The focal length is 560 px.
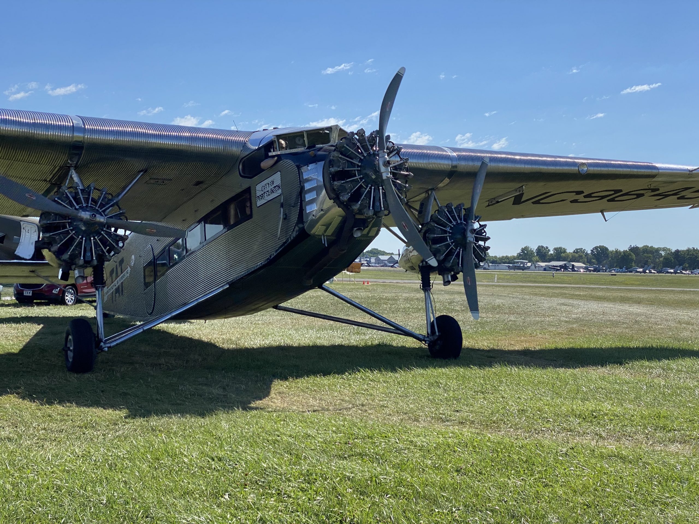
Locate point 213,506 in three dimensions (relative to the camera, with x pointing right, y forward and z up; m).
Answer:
(-0.98, 4.02, -1.76)

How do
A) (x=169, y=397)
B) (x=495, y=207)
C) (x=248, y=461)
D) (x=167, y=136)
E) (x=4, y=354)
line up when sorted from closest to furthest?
(x=248, y=461) → (x=169, y=397) → (x=167, y=136) → (x=4, y=354) → (x=495, y=207)

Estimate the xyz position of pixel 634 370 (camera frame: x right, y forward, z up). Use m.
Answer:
(5.06, 9.90, -1.93)

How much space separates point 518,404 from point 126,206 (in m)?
8.60

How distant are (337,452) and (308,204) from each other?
446 cm

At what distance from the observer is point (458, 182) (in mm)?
12344

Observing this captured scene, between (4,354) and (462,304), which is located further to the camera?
(462,304)

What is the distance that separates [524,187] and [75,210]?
9472 millimetres

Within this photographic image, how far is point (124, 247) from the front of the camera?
48.6 ft

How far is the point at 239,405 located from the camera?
7.14 m

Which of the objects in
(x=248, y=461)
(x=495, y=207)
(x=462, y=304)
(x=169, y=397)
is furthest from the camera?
(x=462, y=304)

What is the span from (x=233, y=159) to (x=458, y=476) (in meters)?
6.99

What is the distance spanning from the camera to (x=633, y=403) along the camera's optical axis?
7.34 metres

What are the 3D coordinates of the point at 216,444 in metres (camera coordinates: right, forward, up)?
(-1.26, 5.27, -1.73)

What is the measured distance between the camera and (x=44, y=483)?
4.32m

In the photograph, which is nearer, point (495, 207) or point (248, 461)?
point (248, 461)

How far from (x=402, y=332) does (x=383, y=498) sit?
25.7 feet

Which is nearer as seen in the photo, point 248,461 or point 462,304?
point 248,461

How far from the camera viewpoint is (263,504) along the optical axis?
161 inches

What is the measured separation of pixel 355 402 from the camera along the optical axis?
7383 mm

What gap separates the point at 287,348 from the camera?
12430 millimetres

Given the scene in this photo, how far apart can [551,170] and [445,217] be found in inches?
122

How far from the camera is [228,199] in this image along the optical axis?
34.0 ft
